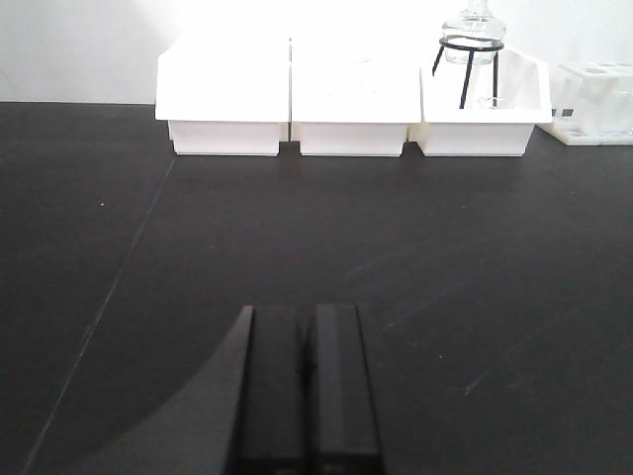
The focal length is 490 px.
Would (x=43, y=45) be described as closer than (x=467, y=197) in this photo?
No

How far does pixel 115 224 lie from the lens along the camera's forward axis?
1.478 ft

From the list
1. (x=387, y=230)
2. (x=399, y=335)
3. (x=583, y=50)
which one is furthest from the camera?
(x=583, y=50)

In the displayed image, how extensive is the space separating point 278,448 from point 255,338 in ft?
0.09

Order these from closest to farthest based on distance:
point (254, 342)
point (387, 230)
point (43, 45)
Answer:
point (254, 342) < point (387, 230) < point (43, 45)

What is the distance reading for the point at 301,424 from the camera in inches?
3.04

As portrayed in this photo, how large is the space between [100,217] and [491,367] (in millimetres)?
357

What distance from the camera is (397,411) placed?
7.7 cm

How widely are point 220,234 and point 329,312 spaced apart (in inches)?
13.59

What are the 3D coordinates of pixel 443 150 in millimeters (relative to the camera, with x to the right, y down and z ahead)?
(175, -82, 610)

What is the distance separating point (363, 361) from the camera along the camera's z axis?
3.52 inches

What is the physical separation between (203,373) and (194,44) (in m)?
0.59

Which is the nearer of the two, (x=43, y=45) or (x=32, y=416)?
(x=32, y=416)

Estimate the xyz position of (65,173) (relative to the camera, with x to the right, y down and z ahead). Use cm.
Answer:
(-26.0, -4.7, 53.9)

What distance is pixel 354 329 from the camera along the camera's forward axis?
3.90 inches

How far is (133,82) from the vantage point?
2.447 ft

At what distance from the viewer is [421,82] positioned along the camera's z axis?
0.58m

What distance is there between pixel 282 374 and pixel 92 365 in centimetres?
25.9

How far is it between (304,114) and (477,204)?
21.7 cm

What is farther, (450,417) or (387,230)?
(387,230)

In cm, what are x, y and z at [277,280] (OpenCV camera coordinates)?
(-2.0, 5.1, 38.4)

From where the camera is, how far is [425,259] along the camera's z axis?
0.41 meters

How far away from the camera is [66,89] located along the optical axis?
2.441 ft
